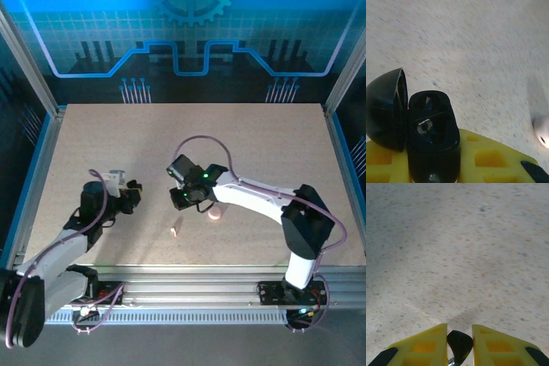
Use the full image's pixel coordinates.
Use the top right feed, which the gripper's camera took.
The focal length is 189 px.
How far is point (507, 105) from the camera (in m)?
0.29
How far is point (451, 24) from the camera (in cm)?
32.1
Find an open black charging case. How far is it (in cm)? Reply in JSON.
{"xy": [432, 136], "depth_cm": 7.2}
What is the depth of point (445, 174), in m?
0.06
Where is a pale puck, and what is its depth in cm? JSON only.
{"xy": [547, 132], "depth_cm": 27.0}
